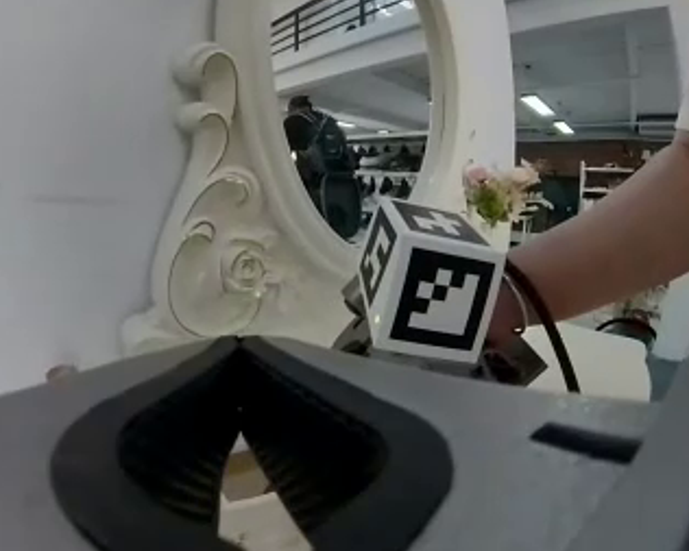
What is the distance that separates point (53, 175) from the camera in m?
0.215

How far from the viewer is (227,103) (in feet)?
0.931

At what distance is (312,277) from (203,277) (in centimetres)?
16.0

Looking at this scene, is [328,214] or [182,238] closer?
[182,238]

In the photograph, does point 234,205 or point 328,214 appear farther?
point 328,214

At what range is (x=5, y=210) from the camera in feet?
0.630

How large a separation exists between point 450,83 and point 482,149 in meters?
0.203

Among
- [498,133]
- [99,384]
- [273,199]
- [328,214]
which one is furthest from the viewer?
[498,133]

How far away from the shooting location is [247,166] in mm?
324

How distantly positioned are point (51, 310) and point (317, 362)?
316mm

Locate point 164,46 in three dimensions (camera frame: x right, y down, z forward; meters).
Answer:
(-0.177, -0.236, 0.249)

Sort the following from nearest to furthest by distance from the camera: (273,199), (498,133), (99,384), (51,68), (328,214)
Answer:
(99,384), (51,68), (273,199), (328,214), (498,133)

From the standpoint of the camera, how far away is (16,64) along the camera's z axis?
153 mm

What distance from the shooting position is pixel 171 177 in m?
0.302

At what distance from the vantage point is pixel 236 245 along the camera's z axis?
340 mm

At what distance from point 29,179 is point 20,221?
0.042 metres

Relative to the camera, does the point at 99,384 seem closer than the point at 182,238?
Yes

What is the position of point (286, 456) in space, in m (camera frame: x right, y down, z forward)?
(-0.013, 0.052, 0.093)

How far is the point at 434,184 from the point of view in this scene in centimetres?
65.3

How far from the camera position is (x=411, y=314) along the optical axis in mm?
191

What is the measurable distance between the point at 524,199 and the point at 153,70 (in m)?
0.781

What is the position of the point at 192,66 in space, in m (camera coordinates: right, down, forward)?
(-0.138, -0.201, 0.251)

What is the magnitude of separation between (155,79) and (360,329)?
31.3 centimetres
